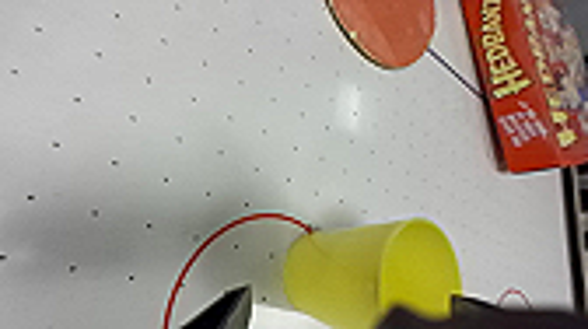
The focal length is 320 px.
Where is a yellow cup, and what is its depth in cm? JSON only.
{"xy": [372, 274], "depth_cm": 14.3}
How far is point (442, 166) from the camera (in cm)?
33.2
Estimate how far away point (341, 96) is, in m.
0.261
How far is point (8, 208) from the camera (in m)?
0.133
